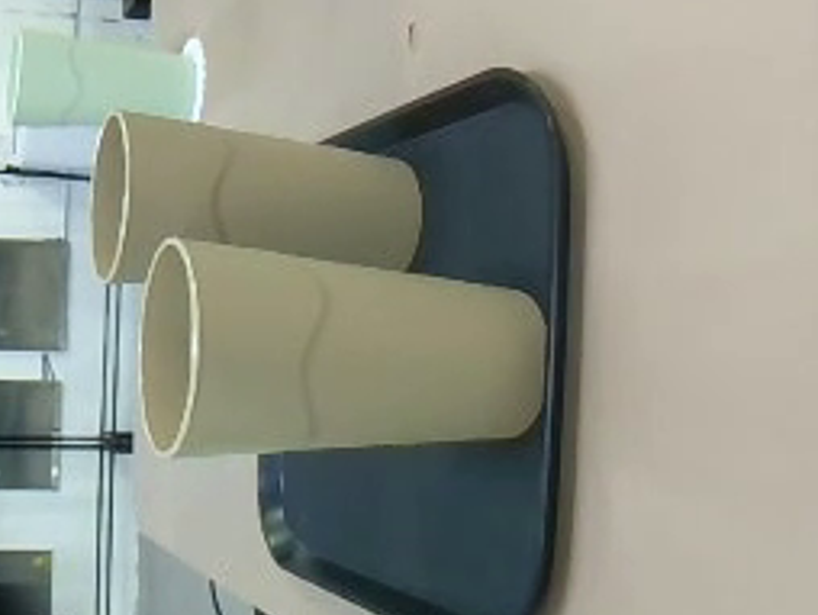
gripper opening for the tan cups at (x=326, y=362) - 7.3 cm
the tan cups at (x=326, y=362) or the tray at (x=410, y=526) in front - the tan cups
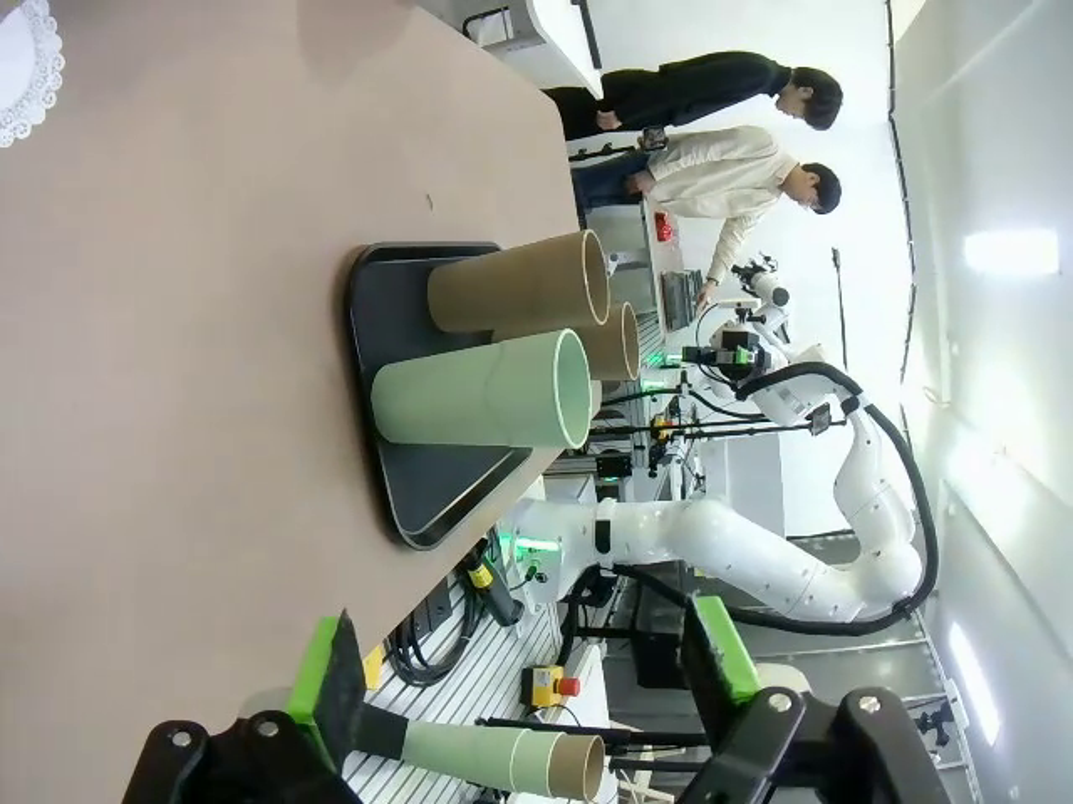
gripper opening for the mint cup at (x=487, y=389) - 7.3 cm
the tan cup at (x=518, y=280) or the mint cup at (x=487, y=389) in front - the mint cup
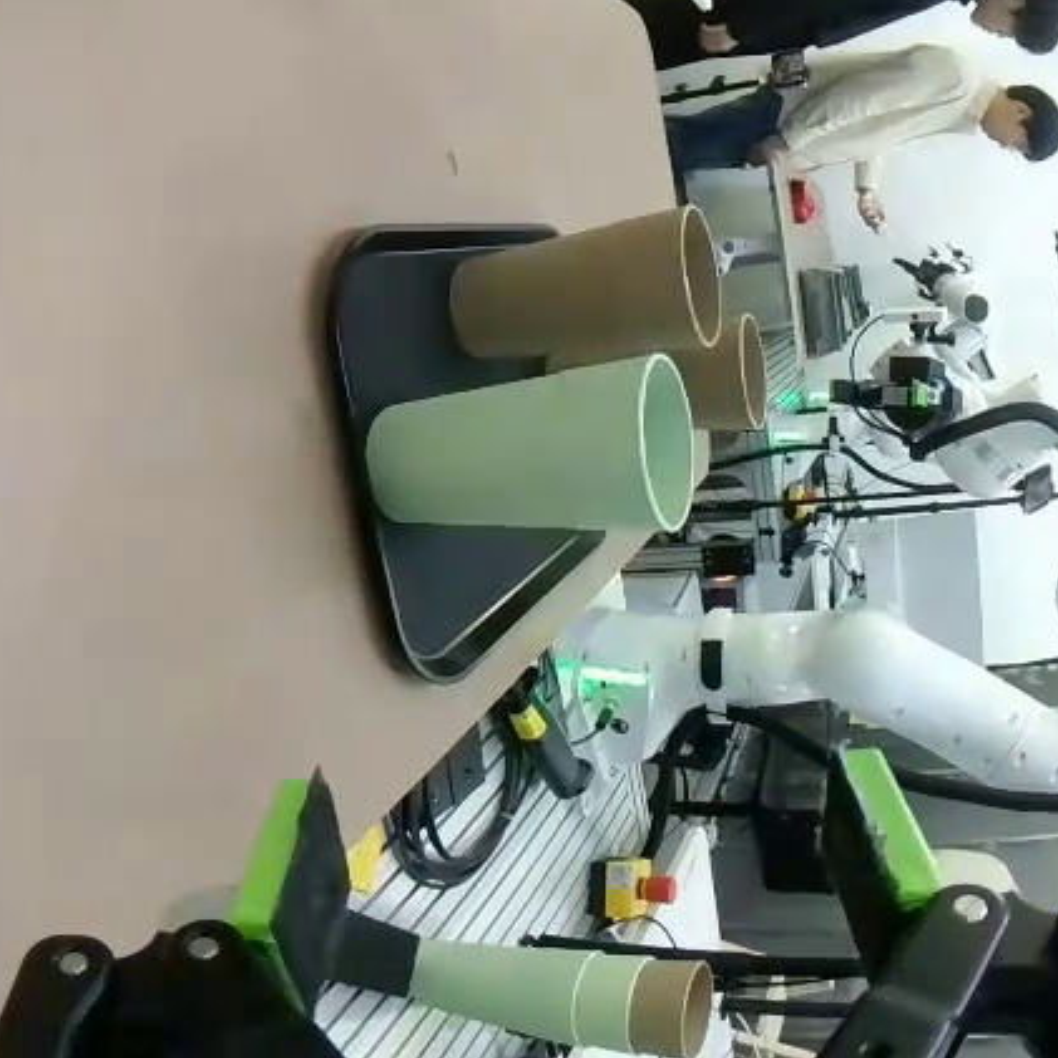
gripper opening for the green cup at (x=534, y=446) - 7.1 cm
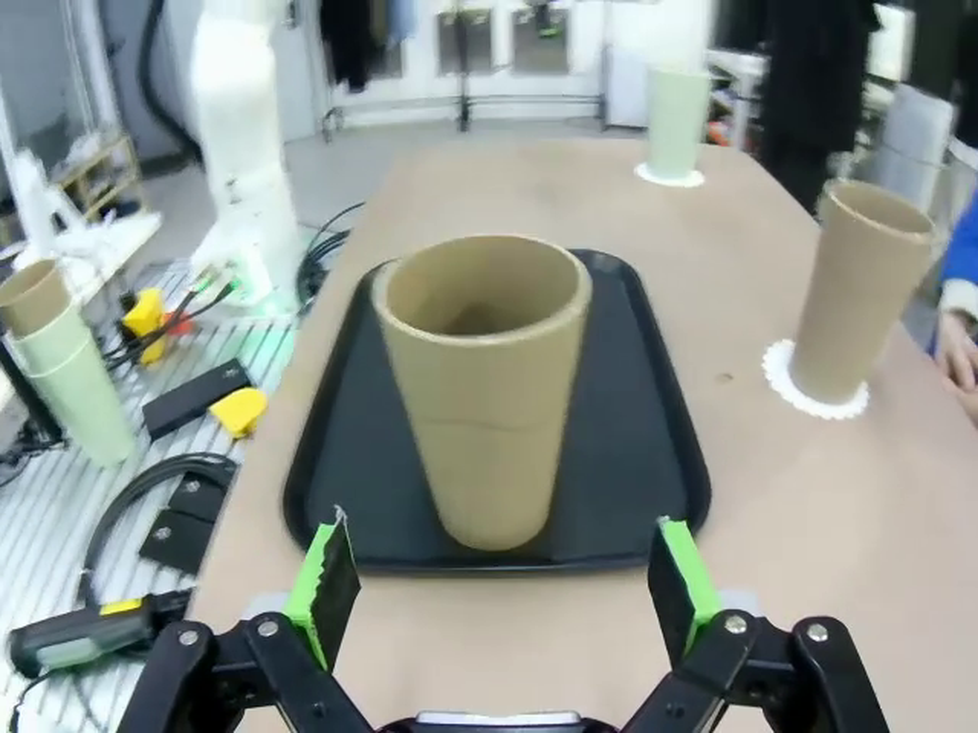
gripper opening for the tray cup at (x=485, y=382) - 7.6 cm
